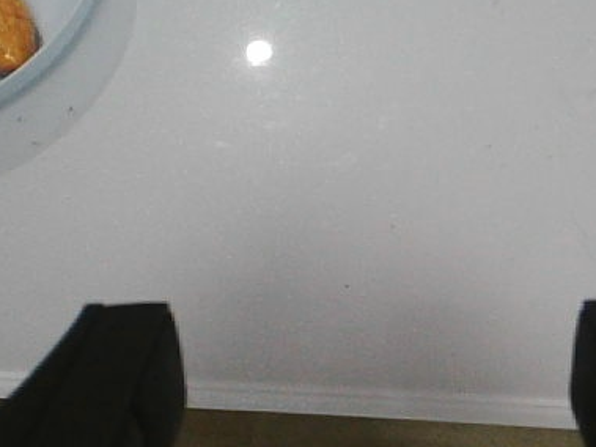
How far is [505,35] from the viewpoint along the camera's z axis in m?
0.335

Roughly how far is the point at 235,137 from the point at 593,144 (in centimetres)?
15.3

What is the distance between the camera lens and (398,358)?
0.298 m

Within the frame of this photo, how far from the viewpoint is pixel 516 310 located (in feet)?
0.969

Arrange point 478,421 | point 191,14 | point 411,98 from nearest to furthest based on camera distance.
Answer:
1. point 478,421
2. point 411,98
3. point 191,14

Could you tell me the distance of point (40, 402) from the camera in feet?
0.299

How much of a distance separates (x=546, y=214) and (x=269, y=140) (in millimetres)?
121

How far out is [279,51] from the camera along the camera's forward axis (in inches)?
13.85

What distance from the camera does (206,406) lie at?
304mm

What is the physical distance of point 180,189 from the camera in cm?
33.6

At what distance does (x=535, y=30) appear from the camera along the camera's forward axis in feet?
1.095

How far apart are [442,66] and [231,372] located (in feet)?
0.513

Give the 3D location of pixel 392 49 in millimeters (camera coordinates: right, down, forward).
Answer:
(42, -78, 342)

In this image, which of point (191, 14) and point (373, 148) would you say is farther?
point (191, 14)

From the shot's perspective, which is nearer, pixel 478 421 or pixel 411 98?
pixel 478 421

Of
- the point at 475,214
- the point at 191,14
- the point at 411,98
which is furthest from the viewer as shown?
the point at 191,14

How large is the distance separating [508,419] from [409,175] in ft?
0.335

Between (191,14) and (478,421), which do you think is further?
(191,14)

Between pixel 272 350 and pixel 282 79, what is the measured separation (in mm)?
120

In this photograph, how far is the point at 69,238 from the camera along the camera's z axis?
0.337m

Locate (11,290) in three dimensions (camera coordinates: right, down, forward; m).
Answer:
(-0.116, 0.026, 0.333)

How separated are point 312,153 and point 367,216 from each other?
38 mm

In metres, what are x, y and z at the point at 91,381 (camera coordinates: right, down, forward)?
(-0.024, 0.018, 0.094)
